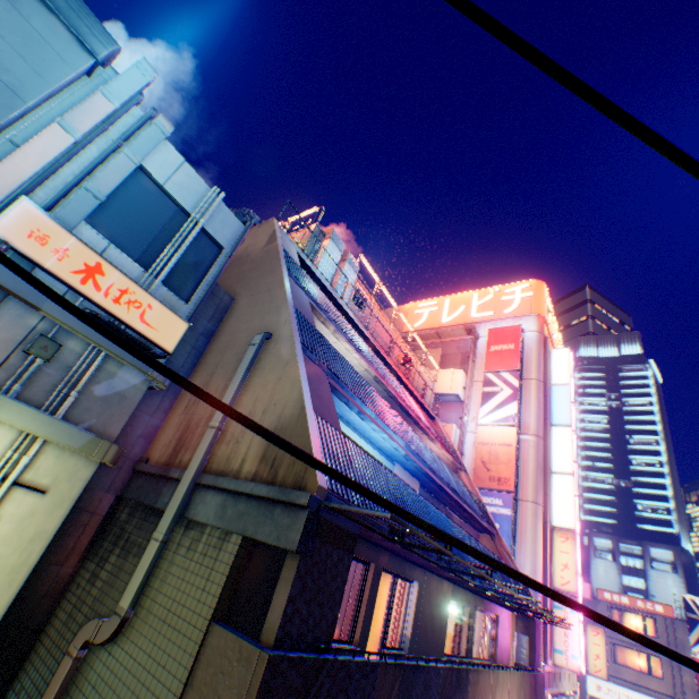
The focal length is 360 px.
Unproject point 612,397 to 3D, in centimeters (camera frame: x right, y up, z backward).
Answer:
(5271, -965, -7295)

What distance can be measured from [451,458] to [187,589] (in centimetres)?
1686

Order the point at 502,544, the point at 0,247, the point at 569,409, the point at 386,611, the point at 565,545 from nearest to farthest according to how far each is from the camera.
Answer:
1. the point at 0,247
2. the point at 386,611
3. the point at 502,544
4. the point at 565,545
5. the point at 569,409

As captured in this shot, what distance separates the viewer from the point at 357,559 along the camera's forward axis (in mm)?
8225

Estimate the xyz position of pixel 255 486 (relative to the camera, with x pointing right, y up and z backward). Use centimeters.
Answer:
(-153, -224, -585)

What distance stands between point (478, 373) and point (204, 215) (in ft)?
87.9

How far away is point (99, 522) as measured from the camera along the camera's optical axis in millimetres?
7653

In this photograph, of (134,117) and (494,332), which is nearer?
(134,117)

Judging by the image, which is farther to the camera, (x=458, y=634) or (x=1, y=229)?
(x=458, y=634)

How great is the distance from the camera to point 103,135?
617cm

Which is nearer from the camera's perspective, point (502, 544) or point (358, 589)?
point (358, 589)

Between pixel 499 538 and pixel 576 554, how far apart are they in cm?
643

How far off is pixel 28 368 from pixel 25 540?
233cm

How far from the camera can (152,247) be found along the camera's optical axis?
6694 millimetres

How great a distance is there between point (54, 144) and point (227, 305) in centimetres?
586

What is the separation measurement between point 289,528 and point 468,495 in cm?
1474

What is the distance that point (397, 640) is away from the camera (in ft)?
31.6

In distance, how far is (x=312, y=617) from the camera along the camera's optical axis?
5109mm

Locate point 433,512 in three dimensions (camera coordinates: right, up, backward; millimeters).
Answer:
(2398, -4677, -10306)

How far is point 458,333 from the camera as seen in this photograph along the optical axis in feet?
104

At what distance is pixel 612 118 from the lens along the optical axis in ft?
4.15

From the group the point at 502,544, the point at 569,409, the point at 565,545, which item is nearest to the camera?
the point at 502,544

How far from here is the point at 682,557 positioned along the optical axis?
54744 mm
